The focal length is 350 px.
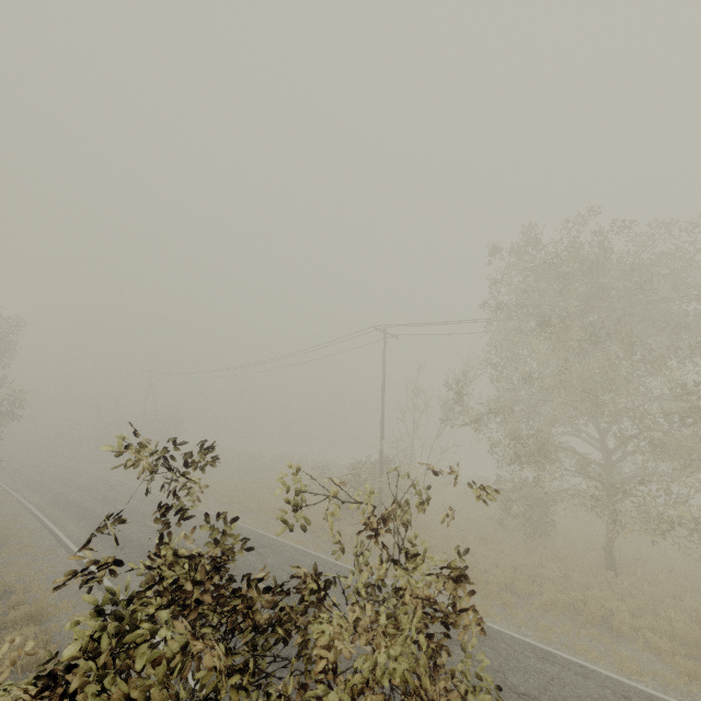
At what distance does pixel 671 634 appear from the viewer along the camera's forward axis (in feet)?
34.2

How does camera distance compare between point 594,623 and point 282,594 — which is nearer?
point 282,594

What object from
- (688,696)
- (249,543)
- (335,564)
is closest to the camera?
(688,696)

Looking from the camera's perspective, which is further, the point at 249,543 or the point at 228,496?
the point at 228,496

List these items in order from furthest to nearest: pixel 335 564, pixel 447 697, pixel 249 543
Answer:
pixel 249 543, pixel 335 564, pixel 447 697

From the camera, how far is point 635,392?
13.3m

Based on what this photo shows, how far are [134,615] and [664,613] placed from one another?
1579 centimetres

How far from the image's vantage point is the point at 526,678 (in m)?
8.45

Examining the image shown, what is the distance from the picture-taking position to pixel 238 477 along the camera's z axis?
111ft

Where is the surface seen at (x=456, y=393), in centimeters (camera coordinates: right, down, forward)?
(492, 201, 1631)

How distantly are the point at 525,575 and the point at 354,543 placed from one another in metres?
7.64

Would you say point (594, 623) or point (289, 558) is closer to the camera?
point (594, 623)

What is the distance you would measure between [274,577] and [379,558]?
1.25m

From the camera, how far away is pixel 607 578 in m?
13.0

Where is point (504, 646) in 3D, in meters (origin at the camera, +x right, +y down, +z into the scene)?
(4.24, 8.17, 9.66)

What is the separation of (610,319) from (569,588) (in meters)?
10.1

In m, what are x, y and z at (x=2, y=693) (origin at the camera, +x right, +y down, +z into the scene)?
(-2.49, 2.46, 2.51)

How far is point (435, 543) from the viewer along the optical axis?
16516 mm

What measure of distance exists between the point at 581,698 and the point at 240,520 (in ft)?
59.1

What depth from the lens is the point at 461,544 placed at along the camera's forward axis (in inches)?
666

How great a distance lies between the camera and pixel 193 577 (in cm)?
353
